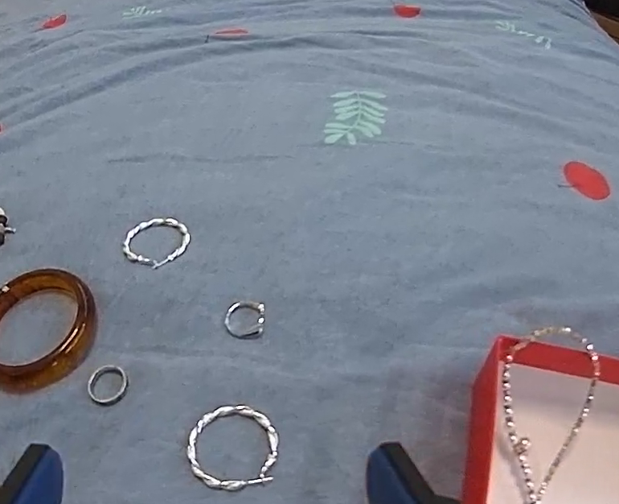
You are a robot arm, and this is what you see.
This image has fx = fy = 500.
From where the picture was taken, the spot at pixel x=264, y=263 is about 0.278 meters away.
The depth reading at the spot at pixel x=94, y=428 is 0.204 meters.
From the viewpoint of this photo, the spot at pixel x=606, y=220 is 0.329 meters away.
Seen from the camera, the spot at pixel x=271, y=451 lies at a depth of 0.198 meters.
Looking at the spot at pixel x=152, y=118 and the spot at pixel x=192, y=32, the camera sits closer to the spot at pixel x=152, y=118.
